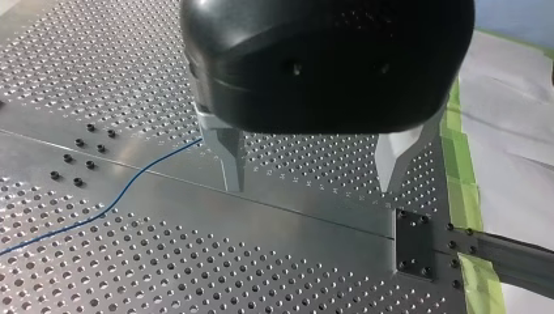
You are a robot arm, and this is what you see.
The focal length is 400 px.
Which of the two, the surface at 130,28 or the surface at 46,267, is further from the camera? The surface at 130,28.
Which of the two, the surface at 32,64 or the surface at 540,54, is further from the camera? The surface at 540,54.
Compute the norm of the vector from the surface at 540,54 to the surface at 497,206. 59.3 cm.
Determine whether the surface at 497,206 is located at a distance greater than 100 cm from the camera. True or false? False.
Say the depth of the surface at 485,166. 67.5 cm.
